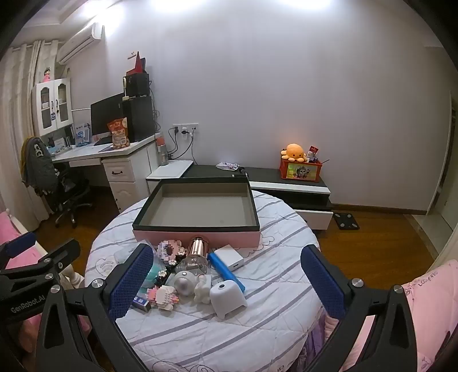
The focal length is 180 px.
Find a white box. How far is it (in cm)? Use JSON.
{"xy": [228, 255], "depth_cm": 33.5}
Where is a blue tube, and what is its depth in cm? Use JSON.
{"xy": [221, 269], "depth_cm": 30.3}
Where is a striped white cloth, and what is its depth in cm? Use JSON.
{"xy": [264, 336], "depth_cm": 20.1}
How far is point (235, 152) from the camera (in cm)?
153.9
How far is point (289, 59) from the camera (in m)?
1.042
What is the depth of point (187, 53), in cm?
111.7
